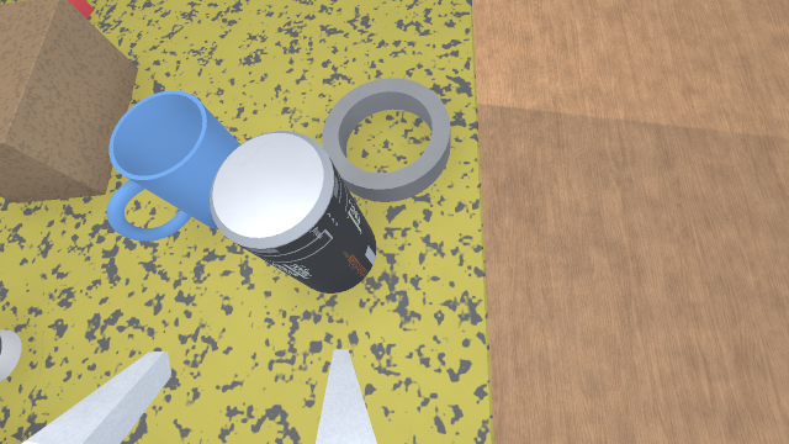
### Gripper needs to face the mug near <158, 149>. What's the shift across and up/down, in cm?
13.0 cm to the left and 4.0 cm up to line up with the mug near <158, 149>.

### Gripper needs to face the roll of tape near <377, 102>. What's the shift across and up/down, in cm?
3.6 cm to the right and 7.4 cm up to line up with the roll of tape near <377, 102>.

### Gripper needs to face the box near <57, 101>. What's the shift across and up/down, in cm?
22.5 cm to the left and 7.5 cm up to line up with the box near <57, 101>.

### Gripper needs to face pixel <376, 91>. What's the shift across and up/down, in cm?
3.5 cm to the right and 8.3 cm up to line up with pixel <376, 91>.

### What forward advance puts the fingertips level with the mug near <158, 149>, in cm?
The mug near <158, 149> is 20.7 cm ahead.

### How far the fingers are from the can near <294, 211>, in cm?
It's 8.5 cm.

